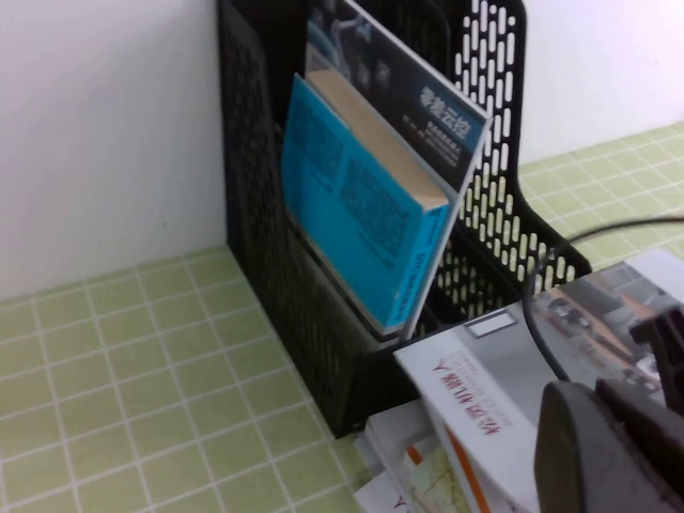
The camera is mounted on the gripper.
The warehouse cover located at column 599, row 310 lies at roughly 20.5 in from the camera.
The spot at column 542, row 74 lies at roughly 30.6 in from the camera.
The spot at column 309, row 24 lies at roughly 20.7 in from the camera.
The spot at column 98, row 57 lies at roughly 20.7 in from the camera.
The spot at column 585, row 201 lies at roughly 32.4 in from the camera.
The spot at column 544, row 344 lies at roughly 19.0 in from the camera.
